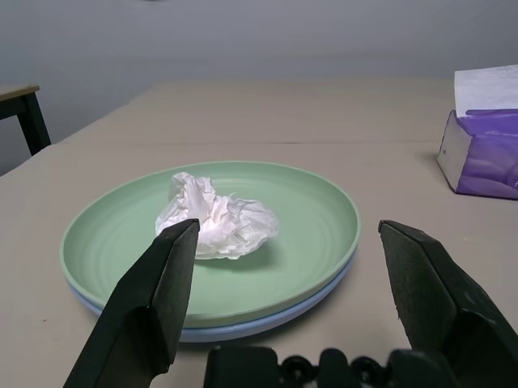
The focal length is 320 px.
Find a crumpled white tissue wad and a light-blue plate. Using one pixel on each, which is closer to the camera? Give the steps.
Crumpled white tissue wad: at (218, 218), depth ≈ 19.3 cm
Light-blue plate: at (250, 326), depth ≈ 14.3 cm
Comparison: 14.3 < 19.3
Closer: light-blue plate
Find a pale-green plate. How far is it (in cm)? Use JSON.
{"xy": [308, 202], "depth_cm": 24.3}
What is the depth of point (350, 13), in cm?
118.9
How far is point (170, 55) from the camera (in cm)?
128.0
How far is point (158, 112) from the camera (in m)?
0.632
